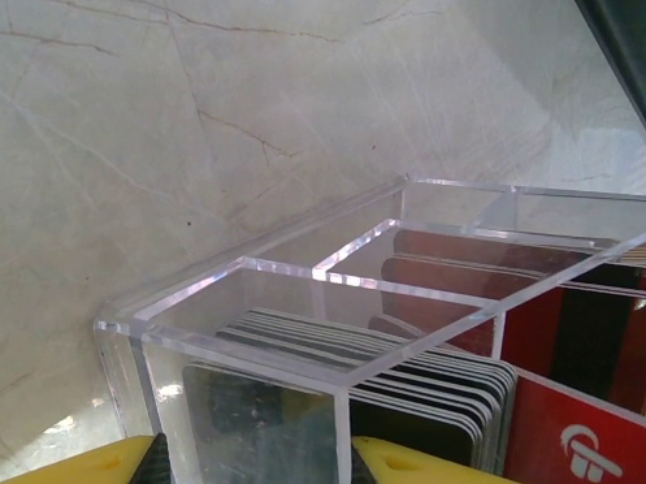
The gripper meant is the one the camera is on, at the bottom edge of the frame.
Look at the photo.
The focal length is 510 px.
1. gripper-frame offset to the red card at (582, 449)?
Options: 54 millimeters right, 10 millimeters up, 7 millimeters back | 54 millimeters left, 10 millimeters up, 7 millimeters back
54 millimeters right, 10 millimeters up, 7 millimeters back
